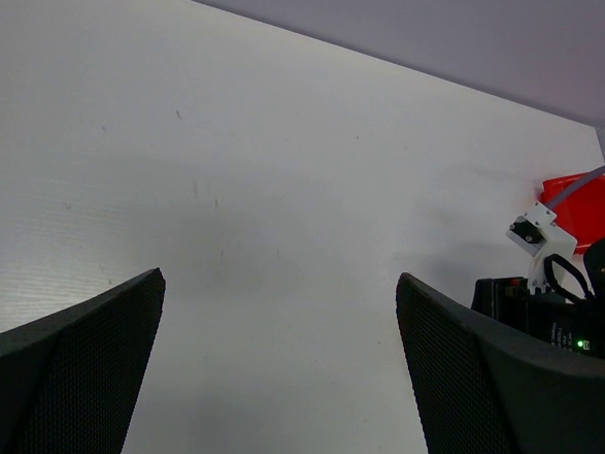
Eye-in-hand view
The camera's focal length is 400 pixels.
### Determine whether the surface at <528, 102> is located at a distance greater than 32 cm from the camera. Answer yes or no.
yes

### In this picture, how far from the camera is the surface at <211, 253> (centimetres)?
42.2 cm

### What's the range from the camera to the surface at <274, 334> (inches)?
16.8 in

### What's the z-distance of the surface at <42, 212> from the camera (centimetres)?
36.3 cm

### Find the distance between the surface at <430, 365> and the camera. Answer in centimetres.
10.9 cm

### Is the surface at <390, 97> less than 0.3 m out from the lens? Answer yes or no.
no

